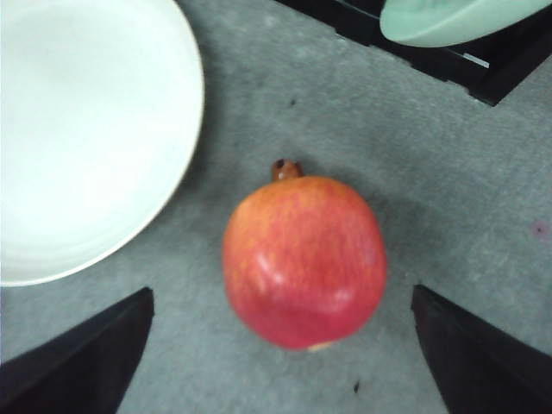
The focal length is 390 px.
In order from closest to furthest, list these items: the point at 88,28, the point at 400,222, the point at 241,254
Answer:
the point at 241,254, the point at 400,222, the point at 88,28

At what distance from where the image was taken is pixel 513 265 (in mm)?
217

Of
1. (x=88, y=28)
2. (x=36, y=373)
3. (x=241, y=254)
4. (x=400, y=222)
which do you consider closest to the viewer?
(x=36, y=373)

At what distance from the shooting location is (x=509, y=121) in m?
0.23

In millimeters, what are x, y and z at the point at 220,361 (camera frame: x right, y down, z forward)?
(-35, 86, 217)

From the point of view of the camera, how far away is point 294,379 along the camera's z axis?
213 millimetres

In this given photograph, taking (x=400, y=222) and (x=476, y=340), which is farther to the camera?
(x=400, y=222)

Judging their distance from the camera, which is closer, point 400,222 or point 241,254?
point 241,254

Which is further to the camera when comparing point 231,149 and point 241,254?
point 231,149

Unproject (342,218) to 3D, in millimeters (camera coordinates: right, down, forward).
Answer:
(24, 5, 158)

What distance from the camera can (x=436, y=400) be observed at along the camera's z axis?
0.21 meters

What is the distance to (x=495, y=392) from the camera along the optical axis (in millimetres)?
84

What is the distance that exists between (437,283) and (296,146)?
0.11m

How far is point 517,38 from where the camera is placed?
0.622 ft

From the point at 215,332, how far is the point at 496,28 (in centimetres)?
19.5

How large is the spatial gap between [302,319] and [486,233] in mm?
132

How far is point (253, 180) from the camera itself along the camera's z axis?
233 millimetres

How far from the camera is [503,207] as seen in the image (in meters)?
0.22

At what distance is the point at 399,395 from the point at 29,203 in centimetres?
24.0

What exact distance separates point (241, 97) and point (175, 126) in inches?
1.74

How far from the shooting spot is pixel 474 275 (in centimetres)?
21.8

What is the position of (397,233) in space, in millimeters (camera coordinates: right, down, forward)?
(65, 16, 223)

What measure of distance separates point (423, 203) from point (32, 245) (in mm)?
229
